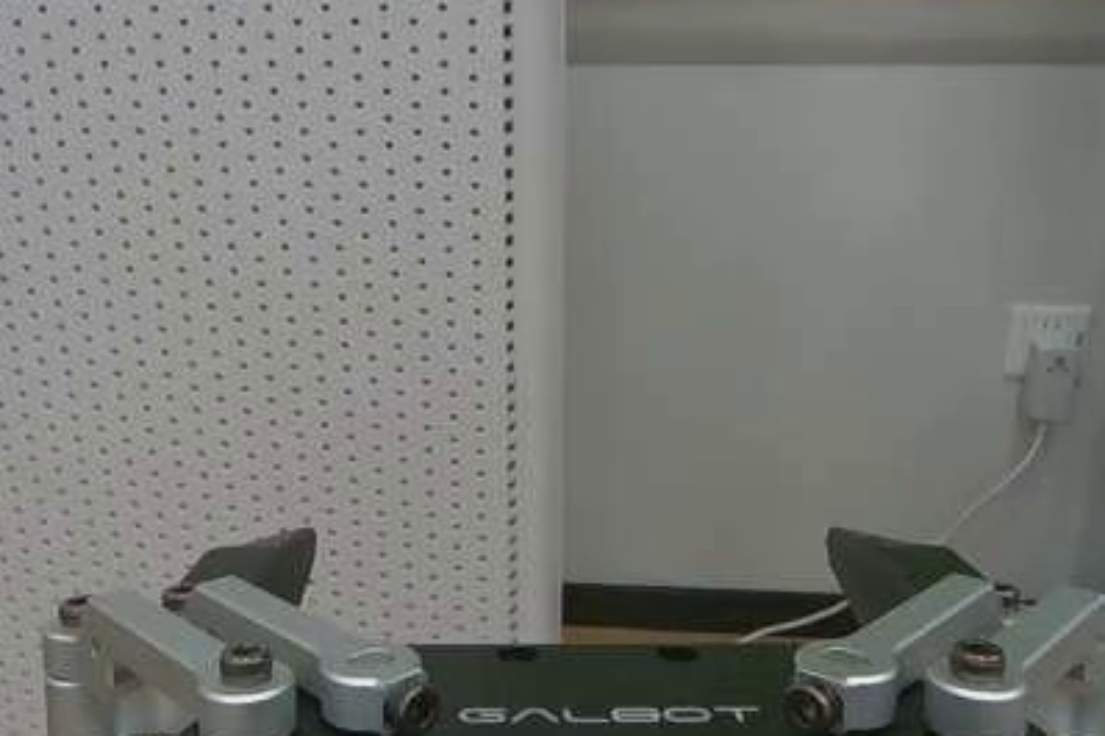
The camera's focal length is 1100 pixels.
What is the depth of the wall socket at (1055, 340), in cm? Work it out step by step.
True span ≈ 8.1 cm
Edge pixels: (1009, 340), (1086, 340)
Span in pixels = 1086 - 1009 = 77 px
Distance = focal length · true span / span in pixels = 1100 · 8.1 / 77 = 115.7 cm
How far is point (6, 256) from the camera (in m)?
0.696
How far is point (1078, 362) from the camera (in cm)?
118.9
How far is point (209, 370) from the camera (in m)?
0.710
